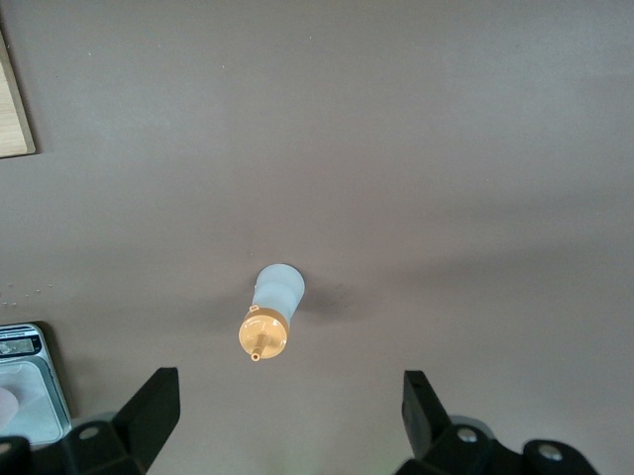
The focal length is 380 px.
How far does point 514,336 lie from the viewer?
58.1 cm

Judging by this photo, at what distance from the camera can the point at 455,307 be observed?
571mm

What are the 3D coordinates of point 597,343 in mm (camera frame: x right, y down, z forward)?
(426, 161, 581)

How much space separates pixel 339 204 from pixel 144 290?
0.322 m

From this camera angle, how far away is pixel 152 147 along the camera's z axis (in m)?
0.525

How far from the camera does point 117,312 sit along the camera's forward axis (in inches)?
23.15

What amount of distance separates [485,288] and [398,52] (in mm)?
351

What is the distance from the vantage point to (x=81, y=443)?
0.329 feet

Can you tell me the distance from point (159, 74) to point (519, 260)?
0.560 m

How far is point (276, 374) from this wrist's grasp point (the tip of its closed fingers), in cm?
47.3

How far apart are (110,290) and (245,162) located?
288 millimetres

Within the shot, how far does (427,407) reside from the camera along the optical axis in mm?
119

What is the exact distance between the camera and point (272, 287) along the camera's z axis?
1.589 ft

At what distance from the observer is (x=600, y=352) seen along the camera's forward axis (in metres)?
0.584

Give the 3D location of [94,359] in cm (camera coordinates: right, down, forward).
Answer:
(-36.1, 19.4, 60.9)

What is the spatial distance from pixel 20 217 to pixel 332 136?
1.537ft

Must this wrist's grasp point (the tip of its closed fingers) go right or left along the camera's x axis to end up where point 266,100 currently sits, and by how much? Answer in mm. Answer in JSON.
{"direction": "left", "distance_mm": 59}

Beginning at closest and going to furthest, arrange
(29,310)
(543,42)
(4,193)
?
(543,42)
(4,193)
(29,310)

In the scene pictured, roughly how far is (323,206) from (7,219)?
0.463m

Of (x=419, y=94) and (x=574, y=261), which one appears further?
(x=574, y=261)

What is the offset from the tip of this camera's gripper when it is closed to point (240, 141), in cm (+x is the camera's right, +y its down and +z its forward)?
(-9.7, -19.3, 35.6)

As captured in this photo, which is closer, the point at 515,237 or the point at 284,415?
the point at 515,237

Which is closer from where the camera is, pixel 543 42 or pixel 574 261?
pixel 543 42

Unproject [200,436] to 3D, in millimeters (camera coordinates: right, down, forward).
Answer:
(-200, 333, 640)

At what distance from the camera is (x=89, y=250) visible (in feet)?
1.853

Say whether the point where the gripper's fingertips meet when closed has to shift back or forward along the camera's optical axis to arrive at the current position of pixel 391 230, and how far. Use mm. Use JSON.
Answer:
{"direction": "forward", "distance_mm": 381}

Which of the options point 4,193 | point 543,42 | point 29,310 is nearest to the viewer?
point 543,42
